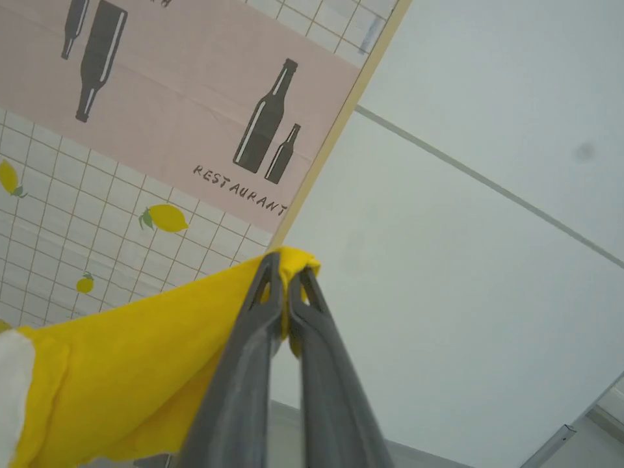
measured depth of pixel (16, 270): 55.3 cm
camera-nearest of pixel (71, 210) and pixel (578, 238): pixel (71, 210)
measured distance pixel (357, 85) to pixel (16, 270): 71.7 cm
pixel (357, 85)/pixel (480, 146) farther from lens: pixel (480, 146)
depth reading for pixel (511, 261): 86.6 cm
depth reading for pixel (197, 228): 56.8 cm
